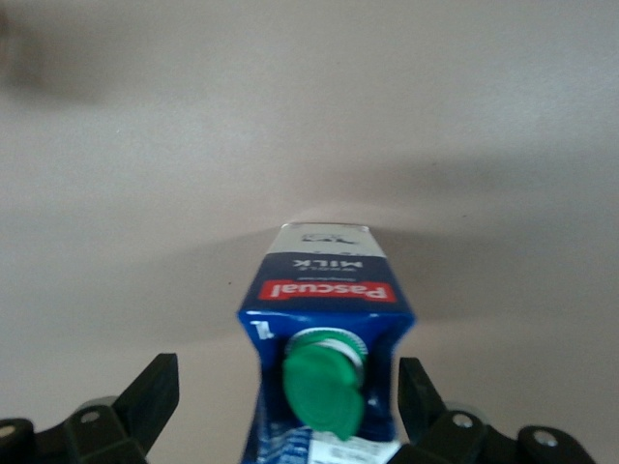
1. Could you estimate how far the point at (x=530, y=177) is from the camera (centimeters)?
31.5 cm
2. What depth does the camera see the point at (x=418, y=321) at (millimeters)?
344 mm
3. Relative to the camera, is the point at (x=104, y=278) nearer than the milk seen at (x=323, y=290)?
No
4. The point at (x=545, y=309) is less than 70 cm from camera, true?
Yes
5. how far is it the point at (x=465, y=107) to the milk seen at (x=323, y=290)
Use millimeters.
226 mm
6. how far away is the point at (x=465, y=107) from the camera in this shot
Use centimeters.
30.5 cm
